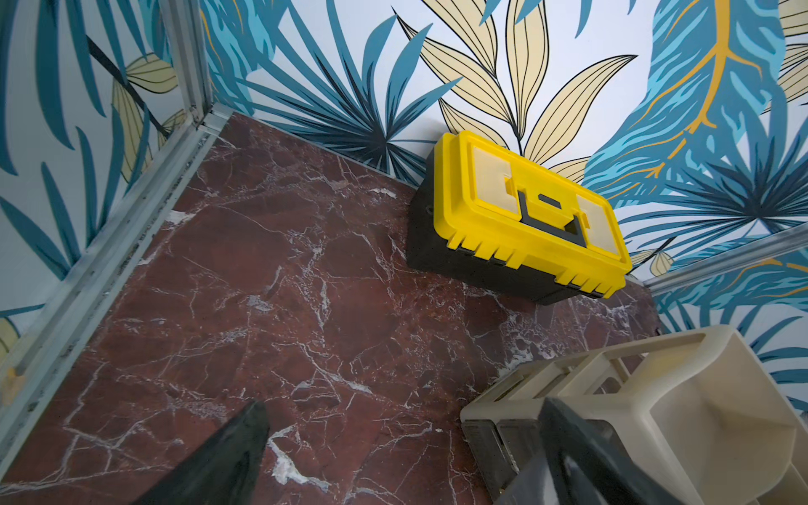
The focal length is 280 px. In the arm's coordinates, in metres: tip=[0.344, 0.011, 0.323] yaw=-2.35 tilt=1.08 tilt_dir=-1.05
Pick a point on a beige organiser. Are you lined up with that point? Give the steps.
Beige organiser: pixel (705, 423)
Going straight down, the gripper lands at: (289, 429)
Gap right in the image ~ 0.363 m
Gap up in the image ~ 0.001 m
Image right, in the arm's axes = (cos(yaw), sin(yaw)) = (cos(-2.35), sin(-2.35)) = (-0.703, -0.711)
Image up, in the arm's axes = (-sin(yaw), cos(yaw)) = (0.711, -0.703)
Move = gap right * image right + gap up * image up = 0.363 * (-0.703, -0.711) + 0.001 * (0.711, -0.703) = (-0.254, -0.259) m
Target = tip + move = (0.344, 0.011) + (-0.254, -0.259) = (0.090, -0.248) m
Distance to move = sqrt((-0.254)**2 + (-0.259)**2) = 0.363 m
Lined up (within 0.02 m)? 0.363 >= 0.02, so no
